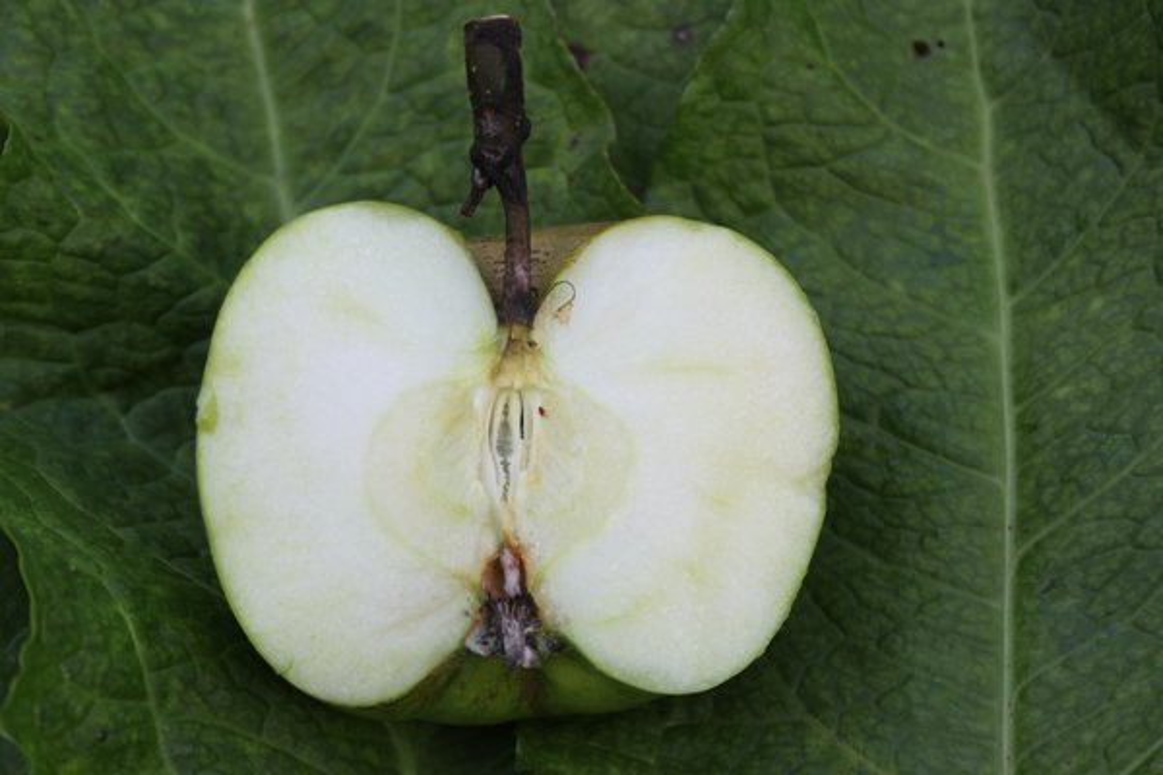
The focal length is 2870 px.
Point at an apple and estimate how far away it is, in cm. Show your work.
Location: (512, 464)
Edge pixels: (198, 469), (826, 464)
Span in the image = √((826 - 198)² + (469 - 464)²) = 628 px
Physical span ≈ 7.4 cm
Depth = focal length · physical span / span in the image = 2870 · 7.4 / 628 = 33.8 cm
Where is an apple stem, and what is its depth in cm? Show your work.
Location: (501, 152)
Edge pixels: (489, 16), (520, 322)
Span in the image = √((520 - 489)² + (322 - 16)²) = 308 px
Physical span ≈ 3.6 cm
Depth = focal length · physical span / span in the image = 2870 · 3.6 / 308 = 33.5 cm
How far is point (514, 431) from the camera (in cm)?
34.4
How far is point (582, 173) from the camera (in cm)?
37.9
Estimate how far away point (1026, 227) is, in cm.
37.0
